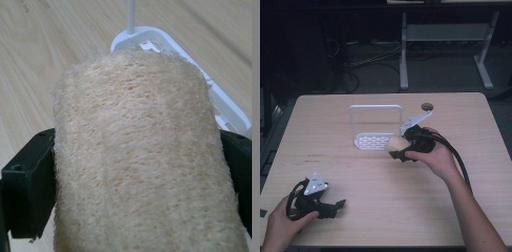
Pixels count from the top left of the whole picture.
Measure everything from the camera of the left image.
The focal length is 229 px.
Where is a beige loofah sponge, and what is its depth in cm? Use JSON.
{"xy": [140, 157], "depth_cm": 6.6}
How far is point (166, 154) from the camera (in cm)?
6.7
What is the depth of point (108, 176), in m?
0.07
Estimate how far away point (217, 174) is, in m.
0.07
